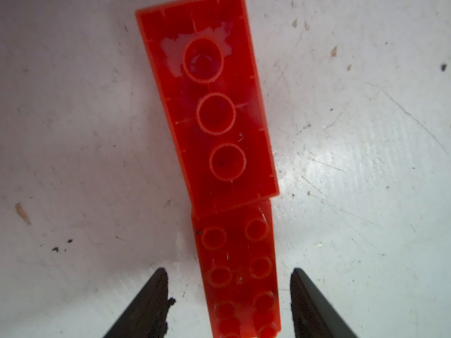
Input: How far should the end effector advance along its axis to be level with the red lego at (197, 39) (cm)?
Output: approximately 1.3 centimetres
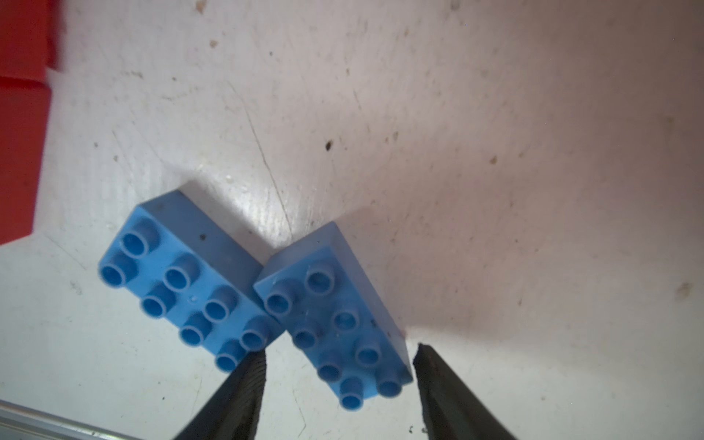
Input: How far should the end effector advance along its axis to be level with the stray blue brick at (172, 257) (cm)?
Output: approximately 0.7 centimetres
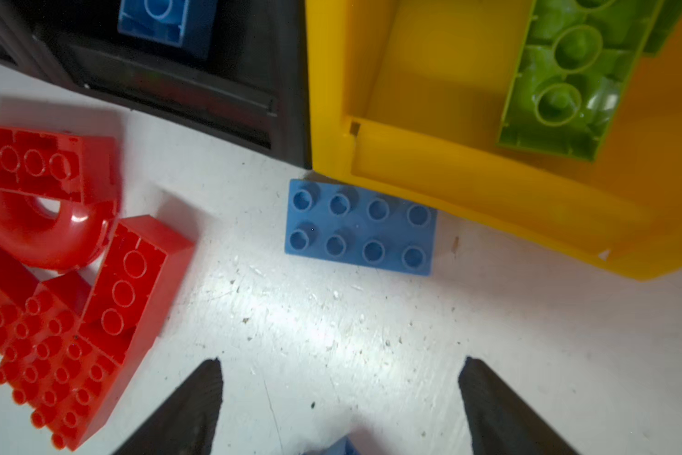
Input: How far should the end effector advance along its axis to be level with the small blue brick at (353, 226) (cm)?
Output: approximately 5.1 centimetres
